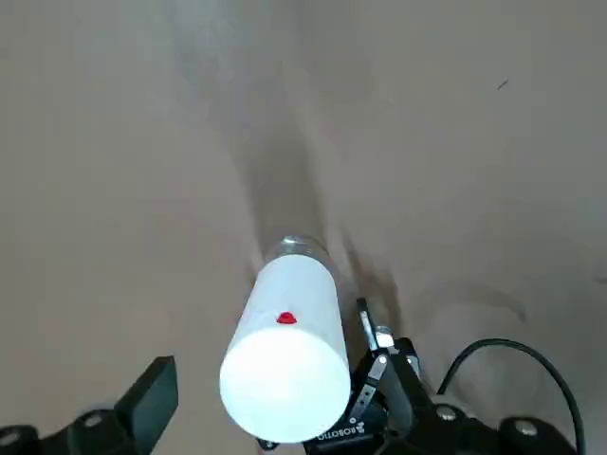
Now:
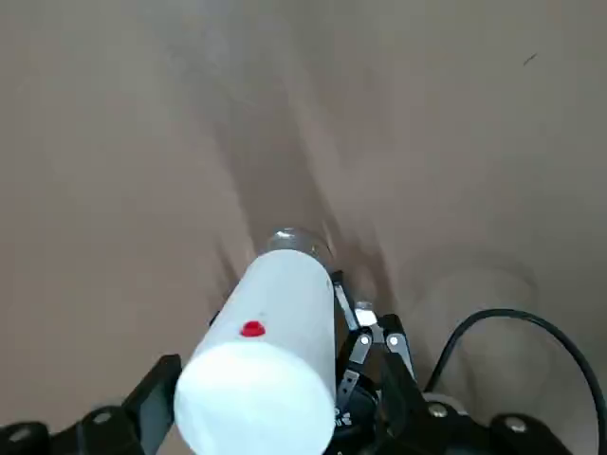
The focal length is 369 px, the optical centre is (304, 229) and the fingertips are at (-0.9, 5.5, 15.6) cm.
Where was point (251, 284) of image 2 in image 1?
[269, 284]
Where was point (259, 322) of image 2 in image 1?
[290, 313]
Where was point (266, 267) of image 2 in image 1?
[279, 270]
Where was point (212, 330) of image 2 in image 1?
[246, 321]
